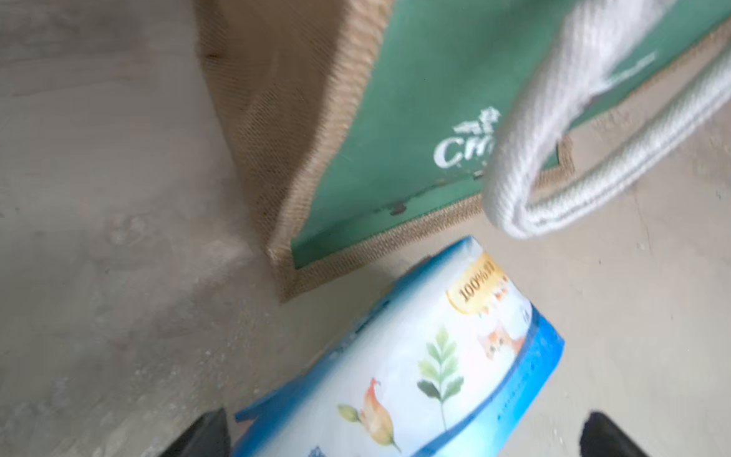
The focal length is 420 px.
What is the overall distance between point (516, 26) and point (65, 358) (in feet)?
0.84

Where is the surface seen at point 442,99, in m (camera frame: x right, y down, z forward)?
(0.026, -0.040, 0.133)

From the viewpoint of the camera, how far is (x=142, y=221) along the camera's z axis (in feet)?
0.86

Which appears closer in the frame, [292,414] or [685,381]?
[292,414]

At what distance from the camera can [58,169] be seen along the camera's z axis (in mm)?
266

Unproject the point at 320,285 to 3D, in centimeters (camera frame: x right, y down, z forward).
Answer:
(-2.5, 2.9, 26.0)

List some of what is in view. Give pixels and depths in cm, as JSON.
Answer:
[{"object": "canvas bag", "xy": [413, 23], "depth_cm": 9.0}]

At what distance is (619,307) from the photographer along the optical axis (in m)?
0.29

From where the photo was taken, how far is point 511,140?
4.27 inches

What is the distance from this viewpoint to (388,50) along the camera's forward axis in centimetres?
9.8

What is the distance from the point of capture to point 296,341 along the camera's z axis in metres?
0.25

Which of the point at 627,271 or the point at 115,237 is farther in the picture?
the point at 627,271

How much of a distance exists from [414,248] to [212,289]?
0.12 m

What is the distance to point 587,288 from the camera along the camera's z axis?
288mm

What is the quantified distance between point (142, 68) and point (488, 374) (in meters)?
0.28

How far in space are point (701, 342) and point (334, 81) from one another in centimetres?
33.3

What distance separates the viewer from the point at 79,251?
0.25m

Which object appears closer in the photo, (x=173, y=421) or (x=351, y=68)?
(x=351, y=68)
